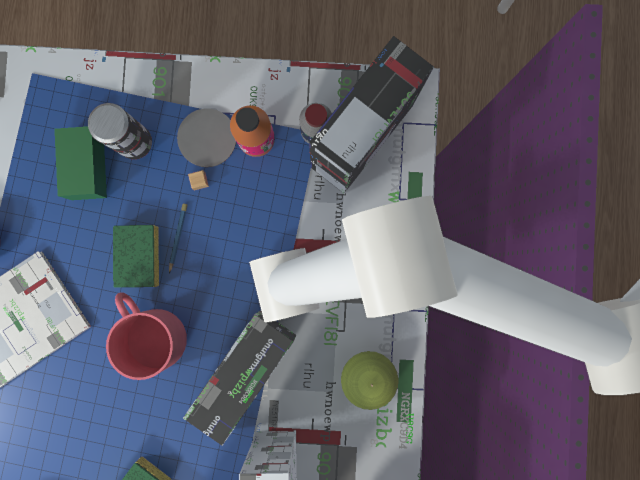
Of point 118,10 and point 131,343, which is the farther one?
point 118,10

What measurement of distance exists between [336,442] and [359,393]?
11.4 centimetres

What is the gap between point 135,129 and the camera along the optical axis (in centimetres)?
91.7

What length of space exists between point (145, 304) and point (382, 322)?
13.90 inches

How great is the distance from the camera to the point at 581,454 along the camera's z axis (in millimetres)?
759

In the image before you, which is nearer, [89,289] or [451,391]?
[89,289]

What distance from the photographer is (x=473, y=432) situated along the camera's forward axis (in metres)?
1.215

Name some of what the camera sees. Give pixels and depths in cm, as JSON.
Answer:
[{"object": "pencil", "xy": [177, 236], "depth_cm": 99.8}, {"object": "cube", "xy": [198, 180], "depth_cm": 98.7}]

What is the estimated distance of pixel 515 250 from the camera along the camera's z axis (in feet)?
3.329

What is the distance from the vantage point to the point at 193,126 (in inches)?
39.76

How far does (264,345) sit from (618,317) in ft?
1.499

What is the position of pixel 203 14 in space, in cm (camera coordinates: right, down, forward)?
(-31.8, -61.5, 183.9)

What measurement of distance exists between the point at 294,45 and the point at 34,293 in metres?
1.098

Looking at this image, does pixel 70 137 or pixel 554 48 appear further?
pixel 70 137

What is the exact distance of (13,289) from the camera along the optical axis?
0.989 meters

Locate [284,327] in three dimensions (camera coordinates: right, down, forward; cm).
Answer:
(-5.2, 12.8, 98.7)

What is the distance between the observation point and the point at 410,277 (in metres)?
0.478

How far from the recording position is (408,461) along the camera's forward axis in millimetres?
991
